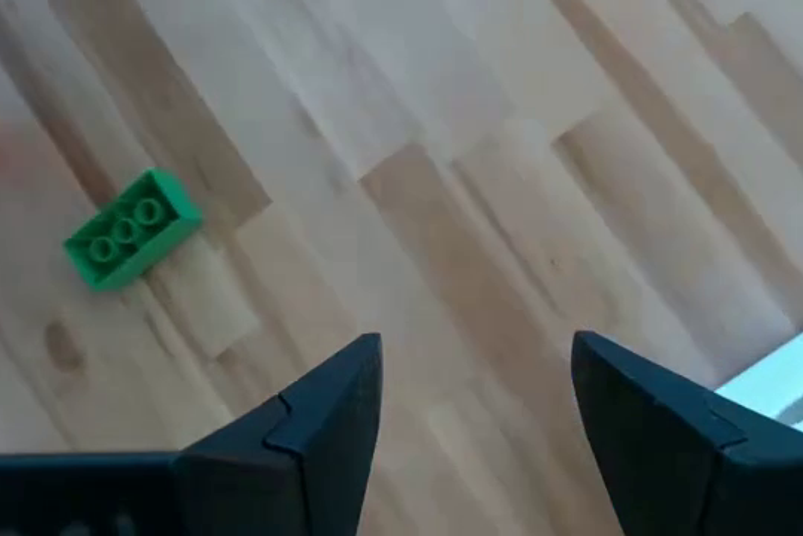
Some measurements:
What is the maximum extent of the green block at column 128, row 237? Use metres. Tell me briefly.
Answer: Taking its longest dimension, the green block at column 128, row 237 measures about 0.070 metres.
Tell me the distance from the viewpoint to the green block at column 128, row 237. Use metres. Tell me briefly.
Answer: The distance from the camera to the green block at column 128, row 237 is 0.254 metres.
